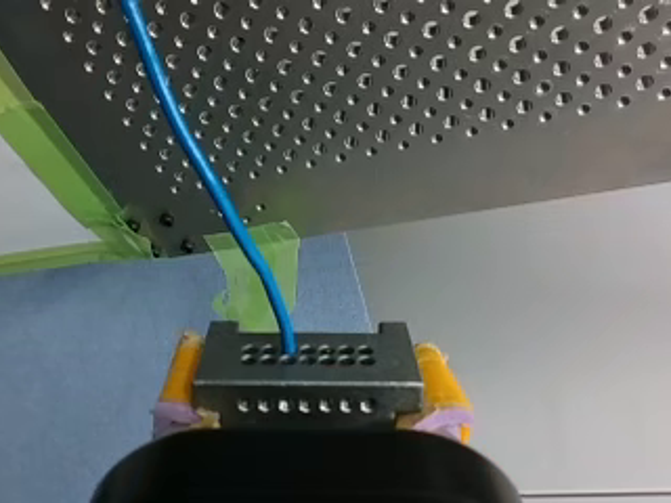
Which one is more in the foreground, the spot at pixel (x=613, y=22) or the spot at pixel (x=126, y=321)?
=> That's the spot at pixel (x=613, y=22).
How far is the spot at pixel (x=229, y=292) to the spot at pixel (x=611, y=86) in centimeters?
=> 28.4 centimetres
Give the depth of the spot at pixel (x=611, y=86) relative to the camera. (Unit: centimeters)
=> Close to 34.5 centimetres.
